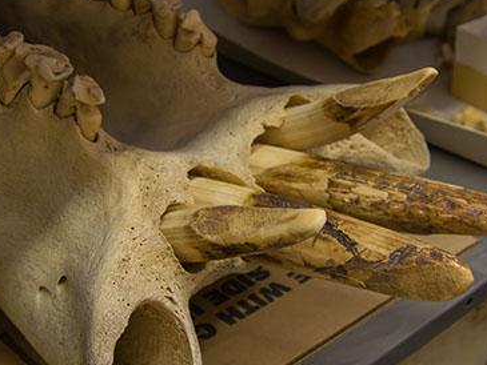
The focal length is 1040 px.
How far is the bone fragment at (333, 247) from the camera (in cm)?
78.3
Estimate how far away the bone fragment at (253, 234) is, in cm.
75.3
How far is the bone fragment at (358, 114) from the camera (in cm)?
86.4
